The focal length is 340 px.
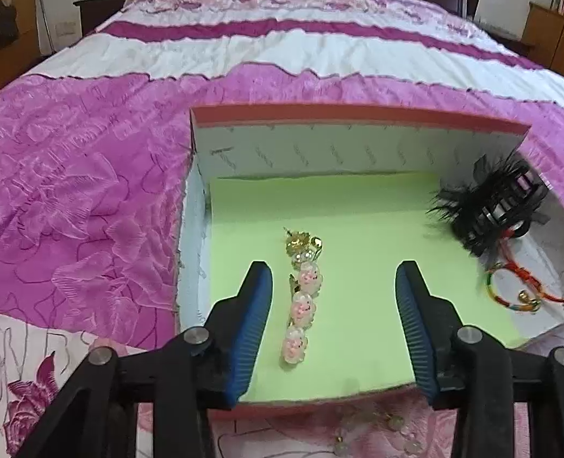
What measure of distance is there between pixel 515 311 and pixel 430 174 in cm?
13.2

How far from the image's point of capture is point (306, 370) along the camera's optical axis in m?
0.170

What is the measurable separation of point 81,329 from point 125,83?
0.376m

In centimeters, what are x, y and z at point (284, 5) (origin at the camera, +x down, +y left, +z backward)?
(-74.9, 1.4, -94.9)

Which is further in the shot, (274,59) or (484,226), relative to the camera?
(274,59)

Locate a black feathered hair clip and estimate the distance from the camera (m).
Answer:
[492, 204], 0.213 m

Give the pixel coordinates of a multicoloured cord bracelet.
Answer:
[526, 287]

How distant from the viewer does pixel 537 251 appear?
22.4 centimetres

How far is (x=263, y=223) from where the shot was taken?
0.242 metres

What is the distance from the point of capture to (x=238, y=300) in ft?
0.325

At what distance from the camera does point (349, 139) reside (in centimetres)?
22.2

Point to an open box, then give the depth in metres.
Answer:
(362, 123), 0.211 metres

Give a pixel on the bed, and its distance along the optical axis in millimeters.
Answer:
(64,169), 247 millimeters

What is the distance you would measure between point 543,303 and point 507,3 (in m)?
2.336

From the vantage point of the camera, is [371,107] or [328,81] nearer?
[371,107]

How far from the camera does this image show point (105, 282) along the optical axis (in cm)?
19.9

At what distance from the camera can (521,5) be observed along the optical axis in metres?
1.422

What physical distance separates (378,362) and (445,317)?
10.9 centimetres

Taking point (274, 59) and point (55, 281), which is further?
point (274, 59)

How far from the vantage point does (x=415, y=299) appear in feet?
0.284

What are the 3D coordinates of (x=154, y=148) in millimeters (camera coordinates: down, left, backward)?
(-68, 116, -278)
